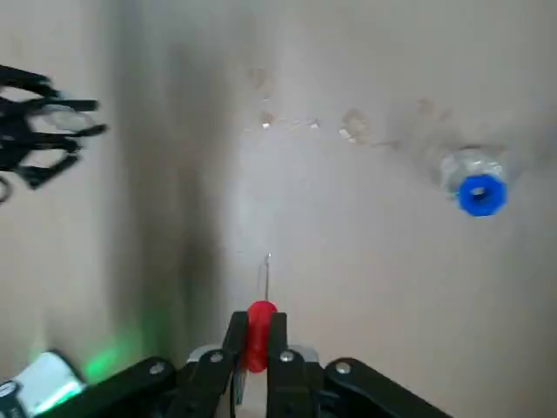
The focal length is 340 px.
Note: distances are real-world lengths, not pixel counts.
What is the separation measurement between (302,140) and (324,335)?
29.0 centimetres

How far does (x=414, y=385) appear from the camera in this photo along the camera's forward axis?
0.469 m

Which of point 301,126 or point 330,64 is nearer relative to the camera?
point 330,64

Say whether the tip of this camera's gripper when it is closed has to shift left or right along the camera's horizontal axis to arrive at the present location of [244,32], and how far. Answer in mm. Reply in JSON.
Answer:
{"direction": "left", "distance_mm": 37}

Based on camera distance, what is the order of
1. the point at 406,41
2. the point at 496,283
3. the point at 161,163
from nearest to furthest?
the point at 406,41 < the point at 496,283 < the point at 161,163

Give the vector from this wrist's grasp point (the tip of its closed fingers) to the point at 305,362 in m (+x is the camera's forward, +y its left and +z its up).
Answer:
(-0.050, -0.017, 0.007)

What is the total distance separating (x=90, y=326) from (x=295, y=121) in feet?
2.176

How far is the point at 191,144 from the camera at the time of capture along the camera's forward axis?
0.505 m

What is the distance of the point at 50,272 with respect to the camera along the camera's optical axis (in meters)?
0.752

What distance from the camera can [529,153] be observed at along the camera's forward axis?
342mm

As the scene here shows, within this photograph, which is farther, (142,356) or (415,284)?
(142,356)

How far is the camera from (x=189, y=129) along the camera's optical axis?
50.0 cm

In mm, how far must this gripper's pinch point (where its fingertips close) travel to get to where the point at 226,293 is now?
422

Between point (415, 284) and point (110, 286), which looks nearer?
point (415, 284)

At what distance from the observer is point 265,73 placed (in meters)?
0.429

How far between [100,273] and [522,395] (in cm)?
72.3

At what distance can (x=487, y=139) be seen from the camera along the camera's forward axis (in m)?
0.353

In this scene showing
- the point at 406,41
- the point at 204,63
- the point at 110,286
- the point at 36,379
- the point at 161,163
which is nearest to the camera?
the point at 406,41

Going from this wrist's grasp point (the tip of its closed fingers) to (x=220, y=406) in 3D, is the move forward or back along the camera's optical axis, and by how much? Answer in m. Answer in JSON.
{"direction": "back", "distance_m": 0.060}

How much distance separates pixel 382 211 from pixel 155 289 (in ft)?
1.452

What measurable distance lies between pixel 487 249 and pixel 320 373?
356 mm

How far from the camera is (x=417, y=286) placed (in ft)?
1.406

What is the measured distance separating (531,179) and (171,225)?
1.635ft

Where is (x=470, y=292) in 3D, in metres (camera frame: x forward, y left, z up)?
(0.404, -0.230, -0.099)

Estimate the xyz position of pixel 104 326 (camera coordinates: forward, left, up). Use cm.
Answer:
(72.9, 38.3, -25.4)

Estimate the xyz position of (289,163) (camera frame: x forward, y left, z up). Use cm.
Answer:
(45.2, -1.3, 6.3)

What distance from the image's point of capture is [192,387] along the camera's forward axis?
0.090 m
